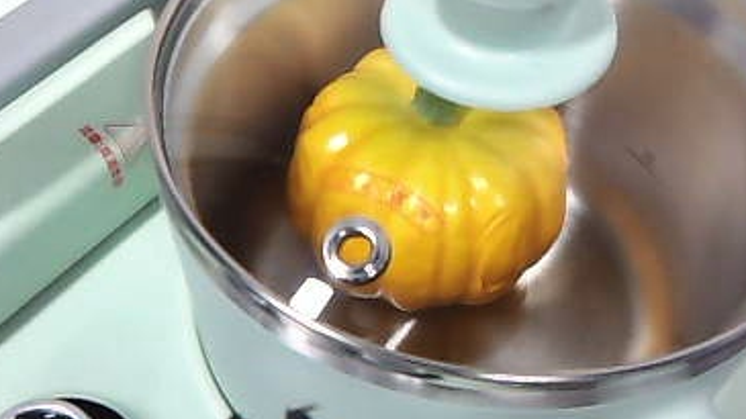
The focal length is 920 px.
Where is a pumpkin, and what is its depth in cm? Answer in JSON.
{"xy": [462, 184], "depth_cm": 24.5}
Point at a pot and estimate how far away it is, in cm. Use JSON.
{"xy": [554, 399], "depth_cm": 17.2}
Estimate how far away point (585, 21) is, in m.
0.19
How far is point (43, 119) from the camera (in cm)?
28.4
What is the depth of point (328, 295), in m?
0.28
